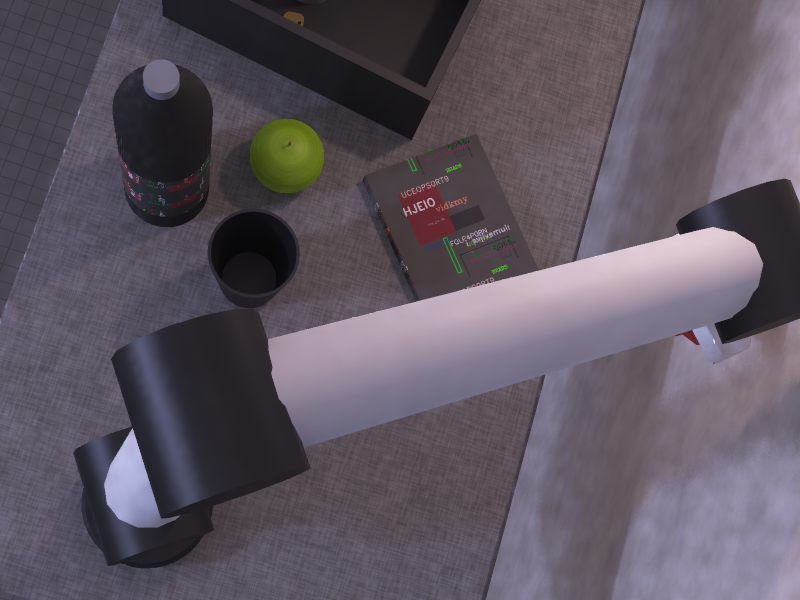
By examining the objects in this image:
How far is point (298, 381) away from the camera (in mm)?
851

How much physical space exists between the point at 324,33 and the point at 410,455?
0.469m

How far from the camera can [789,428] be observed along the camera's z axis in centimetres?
115.9

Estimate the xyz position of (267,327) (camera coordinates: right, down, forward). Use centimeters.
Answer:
(-13.8, 2.9, 142.1)

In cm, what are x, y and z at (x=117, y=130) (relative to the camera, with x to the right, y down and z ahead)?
(-24.9, -14.9, 120.6)

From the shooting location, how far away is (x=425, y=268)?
1.442 meters

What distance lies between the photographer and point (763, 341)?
1287 mm

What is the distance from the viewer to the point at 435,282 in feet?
4.725

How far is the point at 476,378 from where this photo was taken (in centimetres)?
92.6

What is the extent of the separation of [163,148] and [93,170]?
25.9 centimetres

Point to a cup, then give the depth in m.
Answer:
(253, 256), 1.431 m

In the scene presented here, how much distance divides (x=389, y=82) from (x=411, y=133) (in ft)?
0.349

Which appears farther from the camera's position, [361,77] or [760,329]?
[361,77]

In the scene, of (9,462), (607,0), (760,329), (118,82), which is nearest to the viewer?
(760,329)

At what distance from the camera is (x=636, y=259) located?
3.314 feet

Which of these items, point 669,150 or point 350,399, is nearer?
point 350,399

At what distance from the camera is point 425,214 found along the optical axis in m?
1.455

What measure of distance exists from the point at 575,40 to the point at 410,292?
1.158 feet
